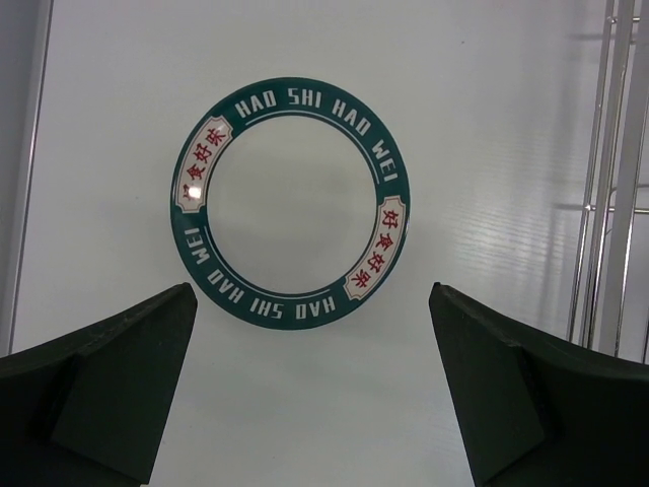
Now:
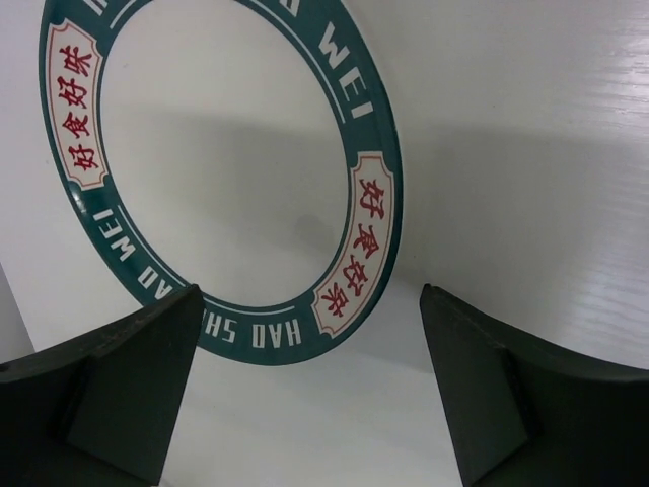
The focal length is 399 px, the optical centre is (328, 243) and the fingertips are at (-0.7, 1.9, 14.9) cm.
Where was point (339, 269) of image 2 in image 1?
[364, 261]
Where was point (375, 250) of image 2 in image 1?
[390, 245]
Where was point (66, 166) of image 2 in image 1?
[177, 196]
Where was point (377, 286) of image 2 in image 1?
[391, 264]
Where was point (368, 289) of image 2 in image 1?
[385, 267]
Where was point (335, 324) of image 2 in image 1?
[361, 292]
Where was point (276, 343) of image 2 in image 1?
[315, 313]
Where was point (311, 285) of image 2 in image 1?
[344, 274]
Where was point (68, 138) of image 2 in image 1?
[186, 179]
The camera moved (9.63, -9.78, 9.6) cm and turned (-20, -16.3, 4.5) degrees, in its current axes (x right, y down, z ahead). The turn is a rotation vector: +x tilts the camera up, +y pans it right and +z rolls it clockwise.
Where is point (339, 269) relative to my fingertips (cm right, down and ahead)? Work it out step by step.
Match in image 1: (364, 261)
Lens distortion: small
Corrected for the turn = (364, 261) rotated by (20, 16.3, -4.5) degrees = (487, 105)
Shift in y = 105 - 269 = -164 px
Pixels from centre = 105 - 243 = -138 px
Depth = (focal length * move down - pixels from centre * move ahead) / shift = (399 * (-9.78) - (-138) * 9.6) / (-164) = (-3902.22 - (-1324.8)) / (-164) = -2577.42 / (-164) = 15.7 cm
Right of the camera = (x - centre x) * depth / focal length = (339 - 328) * 15.7 / 399 = 0.4 cm
Down from the camera = (y - centre y) * depth / focal length = (269 - 243) * 15.7 / 399 = 1.0 cm
From the fingertips = (right, down, depth) - fingertips = (0.4, 1.0, 15.7) - (-0.7, 1.9, 14.9) = (1.1, -0.9, 0.8) cm
If I closed now, would that point be between the fingertips? maybe
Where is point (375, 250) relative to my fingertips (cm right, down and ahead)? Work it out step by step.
Match in image 1: (390, 245)
Lens distortion: small
Corrected for the turn = (390, 245) rotated by (20, 16.3, -4.5) degrees = (519, 81)
Shift in y = 81 - 250 = -169 px
Pixels from centre = 81 - 243 = -162 px
Depth = (focal length * move down - pixels from centre * move ahead) / shift = (399 * (-9.78) - (-162) * 9.6) / (-169) = (-3902.22 - (-1555.2)) / (-169) = -2347.02 / (-169) = 13.9 cm
Right of the camera = (x - centre x) * depth / focal length = (375 - 328) * 13.9 / 399 = 1.6 cm
Down from the camera = (y - centre y) * depth / focal length = (250 - 243) * 13.9 / 399 = 0.2 cm
From the fingertips = (right, down, depth) - fingertips = (1.6, 0.2, 13.9) - (-0.7, 1.9, 14.9) = (2.3, -1.7, -1.0) cm
If I closed now, would that point be between the fingertips? no
